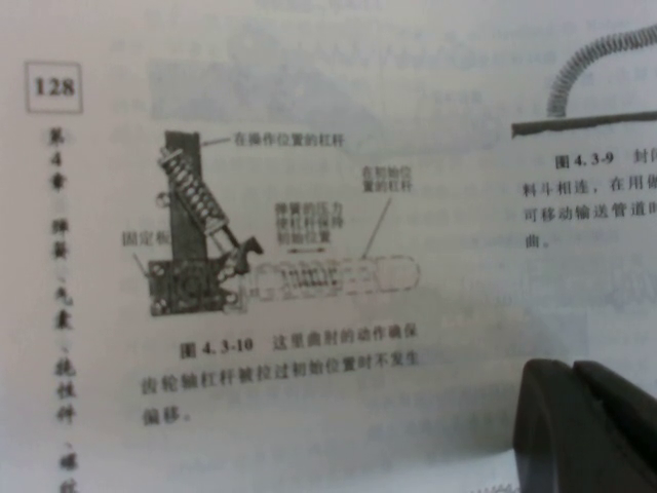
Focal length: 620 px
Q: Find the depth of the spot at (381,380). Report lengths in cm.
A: about 11.9 centimeters
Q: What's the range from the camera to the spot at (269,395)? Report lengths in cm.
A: about 11.5 centimeters
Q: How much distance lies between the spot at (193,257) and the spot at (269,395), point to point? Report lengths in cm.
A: about 2.9 centimeters
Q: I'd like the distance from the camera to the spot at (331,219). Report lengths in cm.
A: about 11.9 centimeters
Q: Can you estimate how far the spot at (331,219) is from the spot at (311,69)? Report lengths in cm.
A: about 3.0 centimeters
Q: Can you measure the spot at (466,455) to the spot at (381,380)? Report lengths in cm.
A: about 2.2 centimeters
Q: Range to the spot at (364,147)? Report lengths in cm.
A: about 12.2 centimeters
